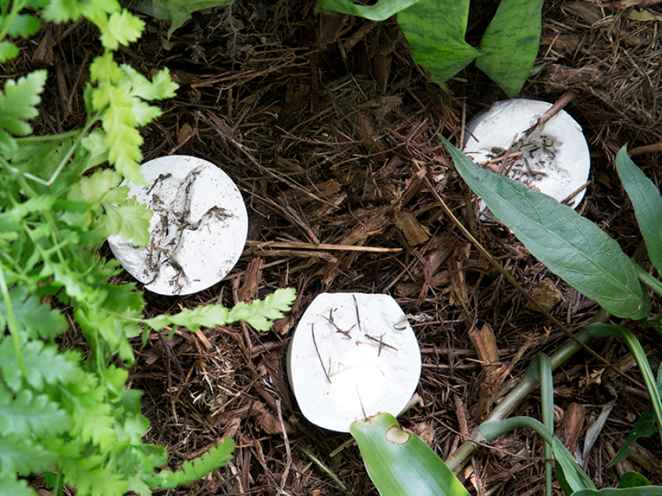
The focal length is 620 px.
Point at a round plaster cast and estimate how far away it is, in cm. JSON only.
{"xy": [184, 225], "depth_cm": 42.3}
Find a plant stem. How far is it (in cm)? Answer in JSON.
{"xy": [519, 395], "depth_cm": 45.0}
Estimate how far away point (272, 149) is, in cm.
45.4
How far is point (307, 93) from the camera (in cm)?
44.5
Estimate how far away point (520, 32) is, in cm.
41.2
